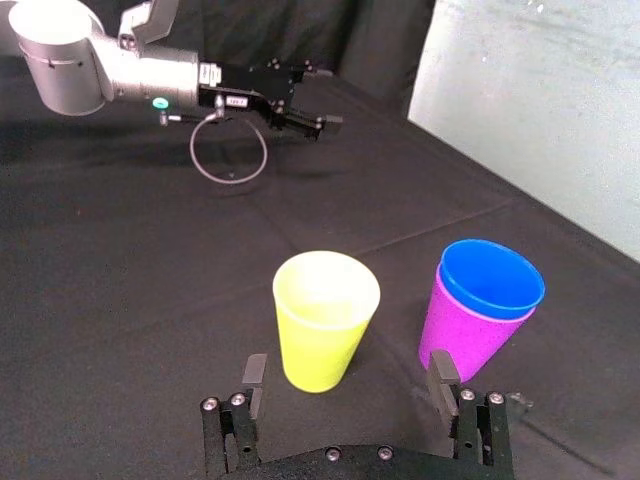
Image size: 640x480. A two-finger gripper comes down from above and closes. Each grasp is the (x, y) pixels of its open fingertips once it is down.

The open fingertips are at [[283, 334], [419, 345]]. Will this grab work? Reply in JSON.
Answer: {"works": false, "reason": "finger_hits_object"}

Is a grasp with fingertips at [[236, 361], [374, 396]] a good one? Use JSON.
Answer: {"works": false, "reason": "slips"}

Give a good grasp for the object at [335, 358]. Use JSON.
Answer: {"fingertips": [[256, 307], [386, 331]]}

